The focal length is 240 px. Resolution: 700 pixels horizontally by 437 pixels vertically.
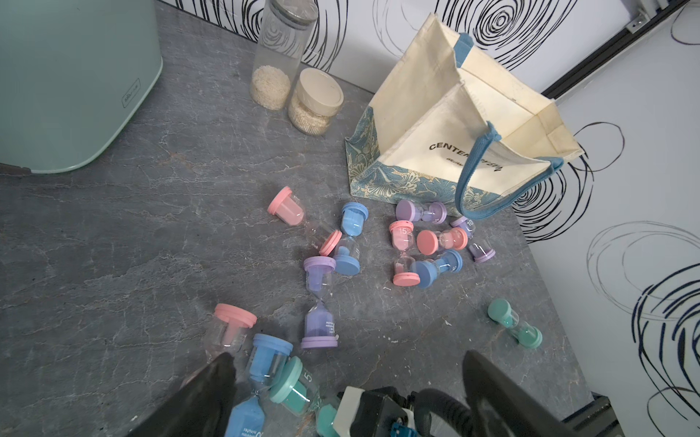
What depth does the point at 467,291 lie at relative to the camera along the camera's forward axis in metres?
0.492

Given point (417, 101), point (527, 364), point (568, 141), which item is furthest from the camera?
point (527, 364)

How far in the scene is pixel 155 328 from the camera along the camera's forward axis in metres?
0.244

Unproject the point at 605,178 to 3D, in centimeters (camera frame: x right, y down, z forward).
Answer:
(64.9, -9.8, 61.4)

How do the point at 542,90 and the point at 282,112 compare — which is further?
the point at 542,90

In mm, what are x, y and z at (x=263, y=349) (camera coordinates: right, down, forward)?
(-89, 127, 257)

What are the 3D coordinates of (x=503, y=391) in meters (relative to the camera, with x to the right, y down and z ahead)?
(0.045, 0.046, 0.070)

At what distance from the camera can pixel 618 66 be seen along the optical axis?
61.1cm

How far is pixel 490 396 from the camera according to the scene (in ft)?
0.248

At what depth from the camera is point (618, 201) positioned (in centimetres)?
59.0

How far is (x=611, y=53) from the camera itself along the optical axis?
609mm

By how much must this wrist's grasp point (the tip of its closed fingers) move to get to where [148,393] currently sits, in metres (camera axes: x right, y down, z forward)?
(-0.183, 0.098, 0.128)

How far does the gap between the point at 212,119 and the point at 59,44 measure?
0.184 m

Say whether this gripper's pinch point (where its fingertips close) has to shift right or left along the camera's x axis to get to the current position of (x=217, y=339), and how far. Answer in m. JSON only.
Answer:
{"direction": "left", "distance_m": 0.125}

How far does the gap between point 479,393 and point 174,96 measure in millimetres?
457

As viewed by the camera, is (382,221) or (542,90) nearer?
(382,221)

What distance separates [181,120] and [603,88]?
96.1cm

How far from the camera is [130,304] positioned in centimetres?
24.1

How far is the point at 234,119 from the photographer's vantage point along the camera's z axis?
1.271 feet

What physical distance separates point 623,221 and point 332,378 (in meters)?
0.751

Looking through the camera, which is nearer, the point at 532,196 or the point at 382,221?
the point at 382,221

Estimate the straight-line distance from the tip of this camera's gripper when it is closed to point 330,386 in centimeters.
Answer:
25.1

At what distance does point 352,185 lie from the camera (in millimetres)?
440

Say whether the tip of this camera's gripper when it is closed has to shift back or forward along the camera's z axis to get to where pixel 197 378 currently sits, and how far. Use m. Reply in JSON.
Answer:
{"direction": "back", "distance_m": 0.018}

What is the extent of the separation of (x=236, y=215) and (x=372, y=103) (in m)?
0.279

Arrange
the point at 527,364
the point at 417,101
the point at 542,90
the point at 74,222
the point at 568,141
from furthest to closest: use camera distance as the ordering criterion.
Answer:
the point at 542,90 > the point at 527,364 > the point at 568,141 > the point at 417,101 > the point at 74,222

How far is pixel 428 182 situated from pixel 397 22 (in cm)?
35.2
